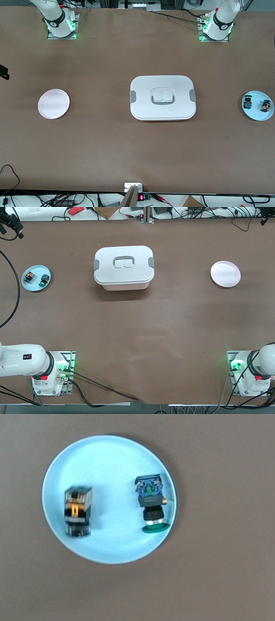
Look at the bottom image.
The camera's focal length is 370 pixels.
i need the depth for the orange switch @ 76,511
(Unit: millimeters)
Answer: ~515 millimeters
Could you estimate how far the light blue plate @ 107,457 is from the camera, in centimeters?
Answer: ~51.9 centimeters
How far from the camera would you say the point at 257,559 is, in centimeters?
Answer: ~54.2 centimeters
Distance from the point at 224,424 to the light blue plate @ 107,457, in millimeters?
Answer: ~169 millimeters
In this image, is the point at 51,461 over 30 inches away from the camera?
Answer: No
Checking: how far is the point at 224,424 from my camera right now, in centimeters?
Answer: ~48.7 centimeters
